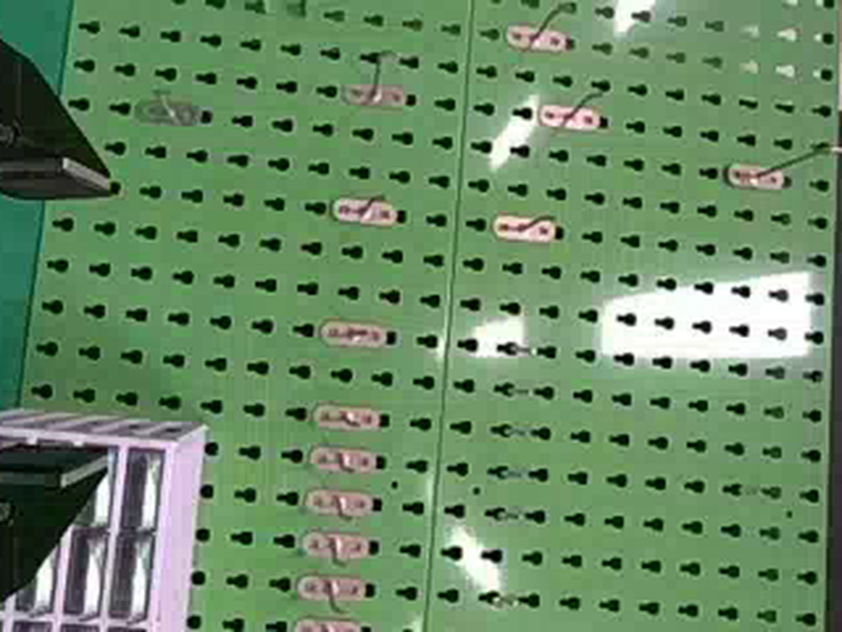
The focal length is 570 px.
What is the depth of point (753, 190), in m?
0.723
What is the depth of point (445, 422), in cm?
68.0
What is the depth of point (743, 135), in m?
0.728
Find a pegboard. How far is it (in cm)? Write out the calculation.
Location: (593, 375)
Endpoints: (35, 316), (827, 316)
Apparent span = 827 - 35 = 792 px
Physical span ≈ 97.7 cm
Depth = focal length · physical span / apparent span = 570 · 97.7 / 792 = 70.3 cm
